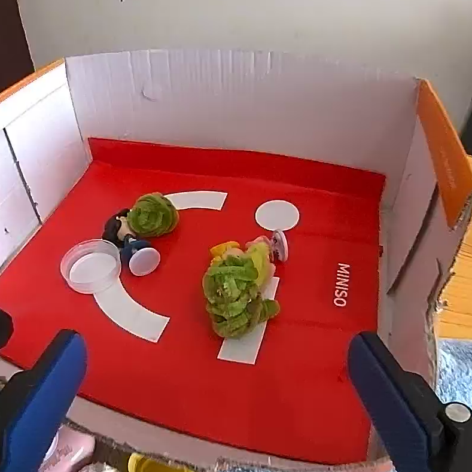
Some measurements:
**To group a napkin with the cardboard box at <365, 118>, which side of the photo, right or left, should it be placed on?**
right

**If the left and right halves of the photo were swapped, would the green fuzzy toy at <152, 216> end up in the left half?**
no

